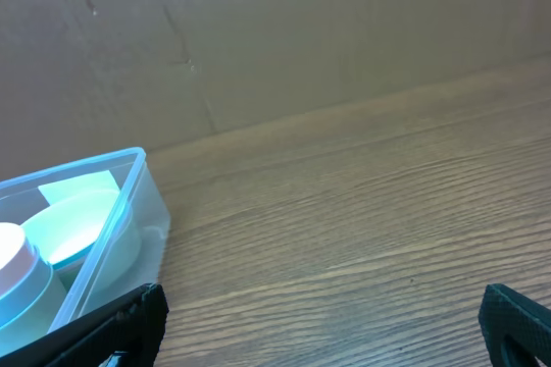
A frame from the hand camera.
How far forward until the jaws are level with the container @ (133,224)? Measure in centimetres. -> 19.4 centimetres from the fingertips.
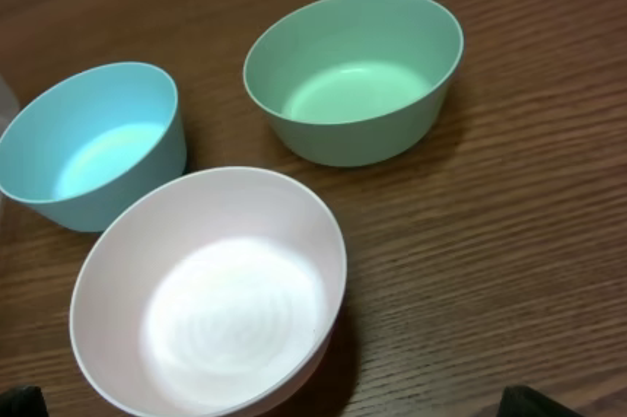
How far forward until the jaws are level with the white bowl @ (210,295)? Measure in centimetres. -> 13.4 centimetres from the fingertips.
